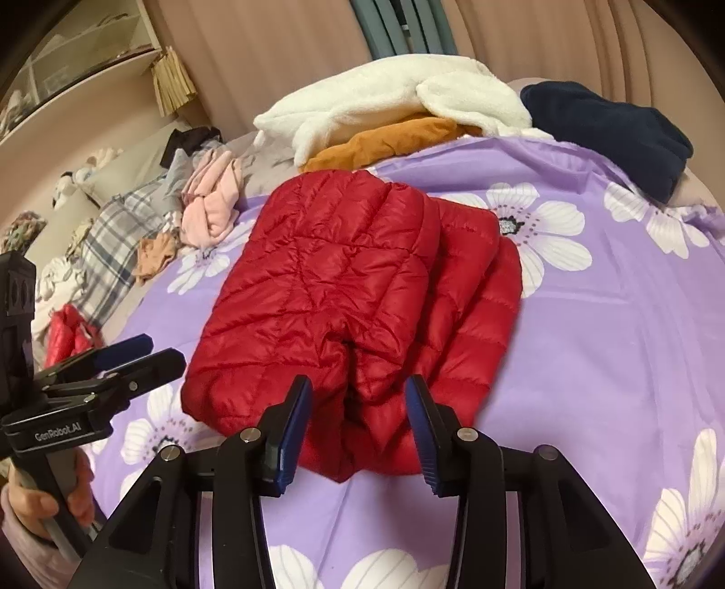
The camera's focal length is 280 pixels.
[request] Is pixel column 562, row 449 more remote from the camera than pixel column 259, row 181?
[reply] No
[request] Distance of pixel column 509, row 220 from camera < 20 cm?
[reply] No
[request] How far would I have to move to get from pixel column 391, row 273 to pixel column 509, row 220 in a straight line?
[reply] 22.6 cm
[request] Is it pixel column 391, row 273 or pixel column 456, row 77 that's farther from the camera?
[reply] Pixel column 456, row 77
